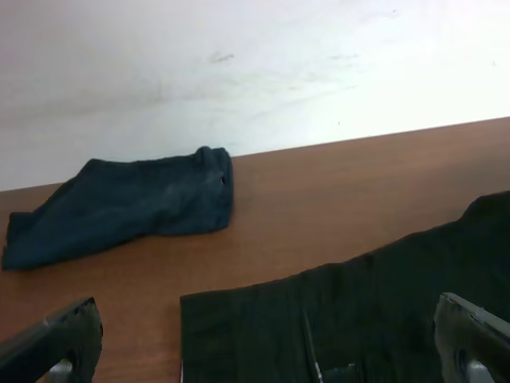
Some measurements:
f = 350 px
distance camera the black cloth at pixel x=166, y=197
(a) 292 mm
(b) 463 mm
b

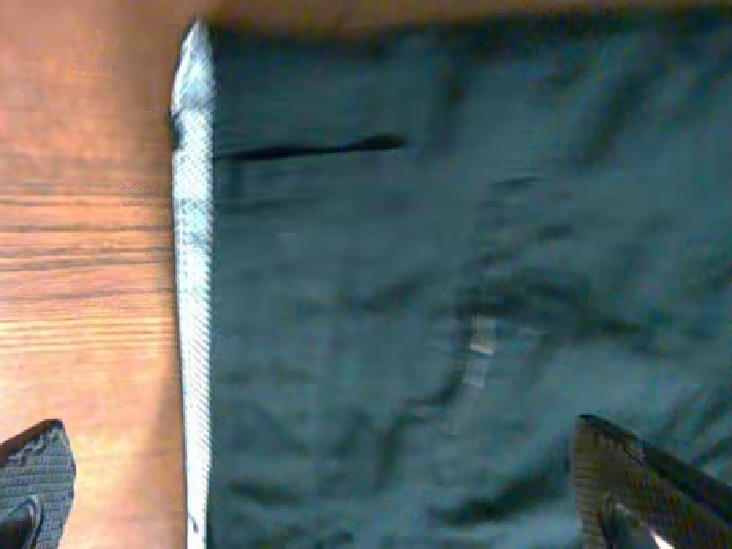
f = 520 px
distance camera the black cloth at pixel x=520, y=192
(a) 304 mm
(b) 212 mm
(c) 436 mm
b

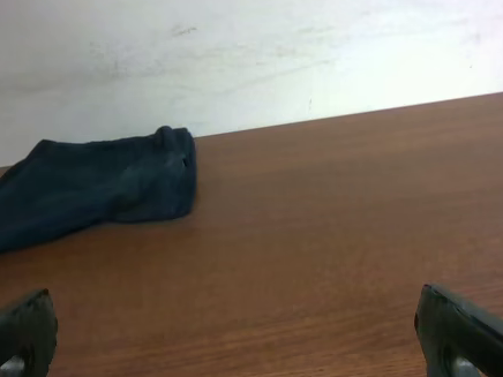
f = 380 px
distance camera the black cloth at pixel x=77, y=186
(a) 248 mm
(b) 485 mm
b

